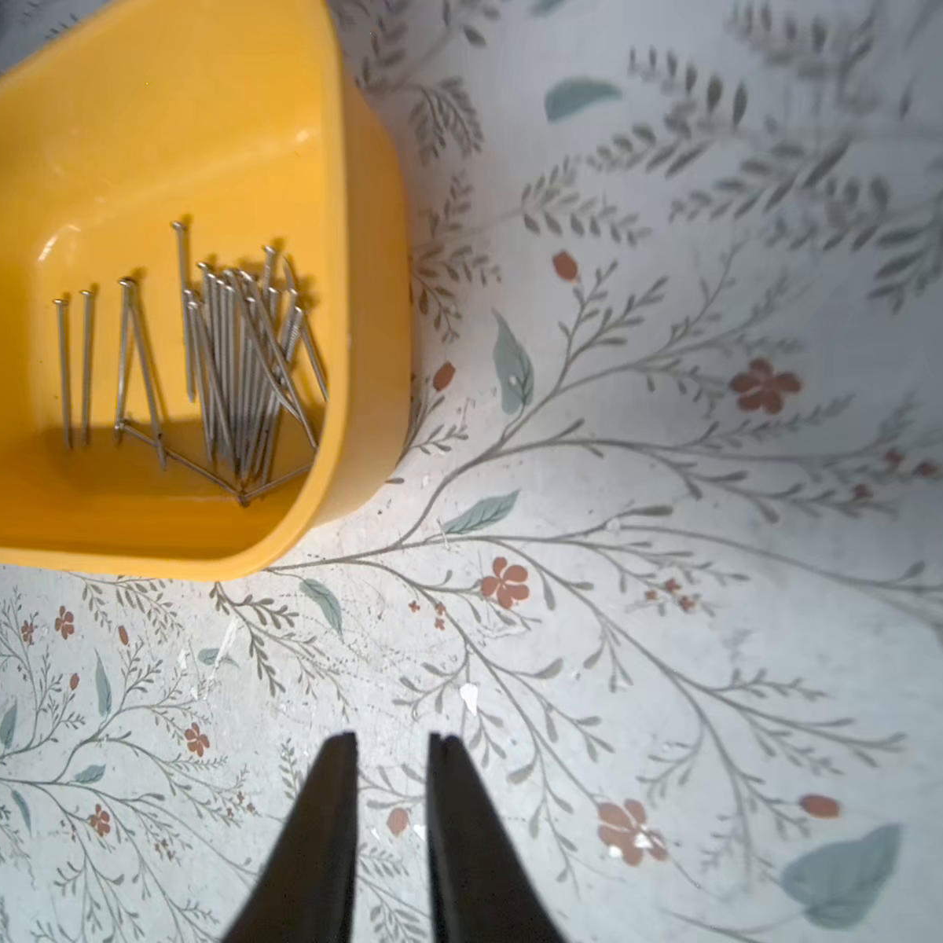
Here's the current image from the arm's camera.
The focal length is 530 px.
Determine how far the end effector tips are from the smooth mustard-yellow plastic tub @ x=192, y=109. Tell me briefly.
Approximately 22.1 cm.
